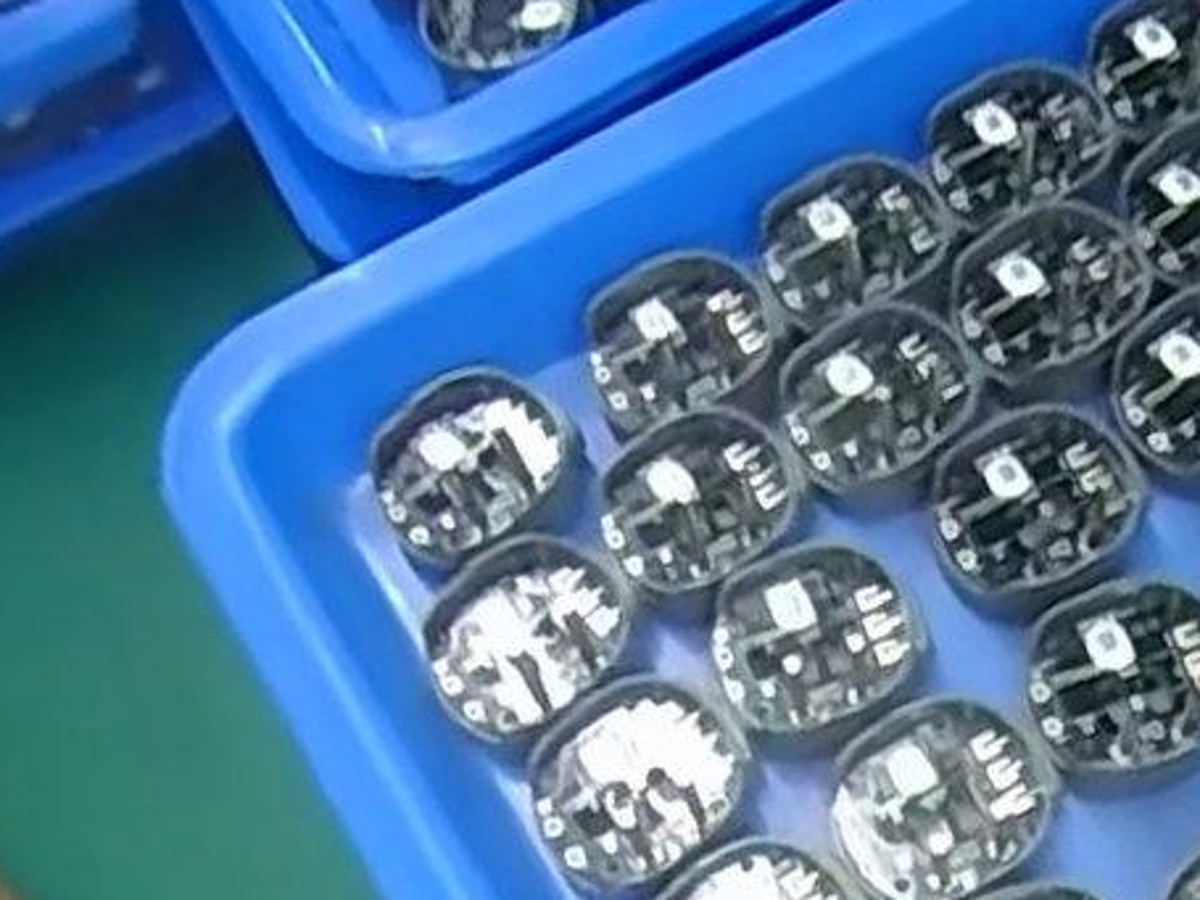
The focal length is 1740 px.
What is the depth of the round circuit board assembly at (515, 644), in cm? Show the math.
Opposite edges: (442, 706), (610, 564)
True size ≈ 2.9 cm
Size in the image = √((610 − 442)² + (706 − 564)²) = 220 px
Distance from the camera = focal length × true size ÷ size in the image = 1740 × 2.9 ÷ 220 = 22.9 cm
